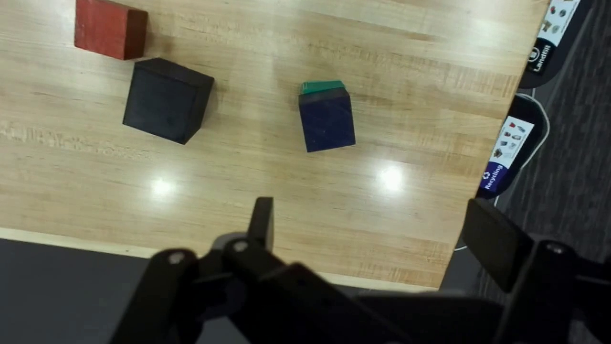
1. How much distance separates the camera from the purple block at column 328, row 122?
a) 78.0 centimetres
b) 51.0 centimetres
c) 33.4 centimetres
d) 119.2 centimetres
c) 33.4 centimetres
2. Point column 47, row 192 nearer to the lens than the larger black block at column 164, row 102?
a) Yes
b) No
b) No
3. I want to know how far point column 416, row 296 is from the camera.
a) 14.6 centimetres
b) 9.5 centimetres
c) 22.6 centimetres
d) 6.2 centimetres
b) 9.5 centimetres
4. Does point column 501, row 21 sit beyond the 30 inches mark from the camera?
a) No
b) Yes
a) No
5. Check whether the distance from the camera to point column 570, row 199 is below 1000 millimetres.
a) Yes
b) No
b) No
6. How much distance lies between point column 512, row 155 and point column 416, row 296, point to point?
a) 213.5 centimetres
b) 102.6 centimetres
b) 102.6 centimetres
